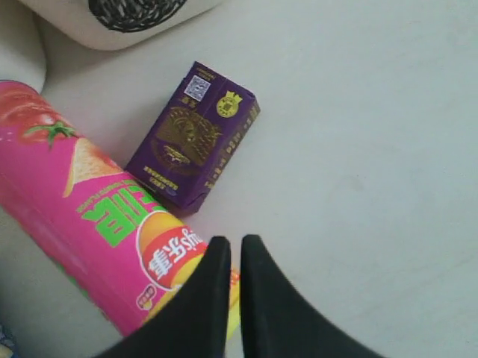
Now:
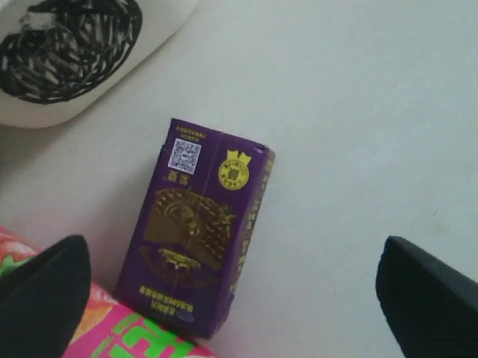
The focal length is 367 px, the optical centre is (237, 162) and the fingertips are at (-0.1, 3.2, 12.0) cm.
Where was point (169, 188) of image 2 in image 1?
[181, 107]
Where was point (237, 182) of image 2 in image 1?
[228, 112]
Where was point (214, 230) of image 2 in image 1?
[204, 141]
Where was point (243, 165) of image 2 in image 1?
[235, 103]
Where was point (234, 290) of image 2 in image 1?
[209, 190]
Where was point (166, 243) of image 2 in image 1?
[169, 142]
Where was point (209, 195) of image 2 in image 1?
[207, 117]
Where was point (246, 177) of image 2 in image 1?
[235, 110]
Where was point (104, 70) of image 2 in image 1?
[155, 18]
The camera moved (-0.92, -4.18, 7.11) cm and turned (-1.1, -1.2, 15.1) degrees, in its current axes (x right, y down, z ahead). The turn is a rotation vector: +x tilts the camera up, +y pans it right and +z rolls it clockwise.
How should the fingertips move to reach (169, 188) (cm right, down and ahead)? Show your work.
Match in image 1: (181, 107)
Lens distortion: small
Corrected for the turn = (181, 107) rotated by (1.1, 1.2, -15.1) degrees = (175, 116)
Parallax in y = 116 − 188 = -72 px
Pixels from centre = 116 − 162 = -46 px
Depth = (focal length × move down − pixels from centre × move ahead) ÷ parallax = (367 × (-4.18) − (-46) × 7.11) ÷ (-72) = (-1534.06 − (-327.06)) ÷ (-72) = -1207 ÷ (-72) = 16.8 cm
Right of the camera = (x − centre x) × depth ÷ focal length = (169 − 237) × 16.8 ÷ 367 = -3.1 cm
Down from the camera = (y − centre y) × depth ÷ focal length = (188 − 162) × 16.8 ÷ 367 = 1.2 cm
Offset = (right, down, depth) − fingertips = (-3.1, 1.2, 16.8) − (-0.1, 3.2, 12.0) = (-3.0, -2.0, 4.8) cm
Between the fingers? no
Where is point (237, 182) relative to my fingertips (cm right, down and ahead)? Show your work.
Match in image 1: (228, 112)
Lens distortion: small
Corrected for the turn = (228, 112) rotated by (1.1, 1.2, -15.1) degrees = (222, 108)
Parallax in y = 108 − 182 = -74 px
Pixels from centre = 108 − 162 = -54 px
Depth = (focal length × move down − pixels from centre × move ahead) ÷ parallax = (367 × (-4.18) − (-54) × 7.11) ÷ (-74) = (-1534.06 − (-383.94)) ÷ (-74) = -1150.12 ÷ (-74) = 15.5 cm
Right of the camera = (x − centre x) × depth ÷ focal length = (237 − 237) × 15.5 ÷ 367 = 0.0 cm
Down from the camera = (y − centre y) × depth ÷ focal length = (182 − 162) × 15.5 ÷ 367 = 0.8 cm
Offset = (right, down, depth) − fingertips = (0.0, 0.8, 15.5) − (-0.1, 3.2, 12.0) = (0.1, -2.4, 3.5) cm
Between the fingers? no
